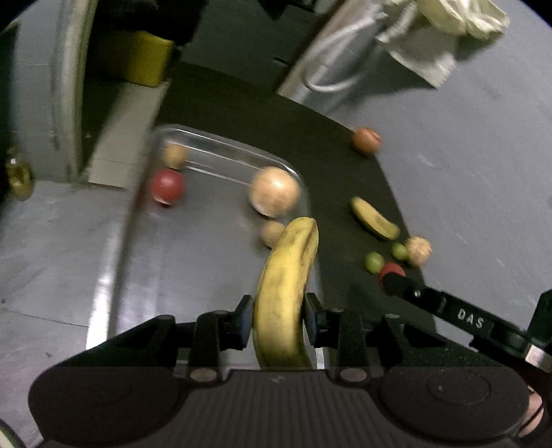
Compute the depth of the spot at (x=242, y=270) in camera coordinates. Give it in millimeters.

approx. 251 mm

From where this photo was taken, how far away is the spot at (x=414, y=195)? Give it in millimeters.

approx. 482 mm

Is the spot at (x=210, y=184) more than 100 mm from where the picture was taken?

yes

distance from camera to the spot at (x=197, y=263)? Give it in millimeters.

approx. 229 mm

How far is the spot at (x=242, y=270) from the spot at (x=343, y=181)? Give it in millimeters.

approx. 268 mm

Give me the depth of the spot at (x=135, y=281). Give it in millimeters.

approx. 189 mm

